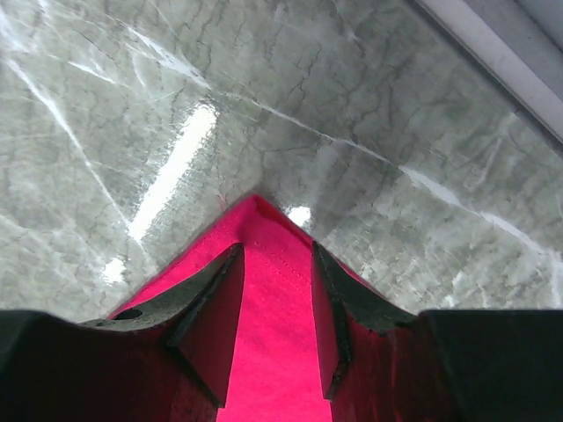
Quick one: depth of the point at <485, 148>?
About 132 millimeters

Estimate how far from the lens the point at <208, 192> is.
About 146 millimeters

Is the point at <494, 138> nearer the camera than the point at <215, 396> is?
No

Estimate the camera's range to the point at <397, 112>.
About 127 millimeters

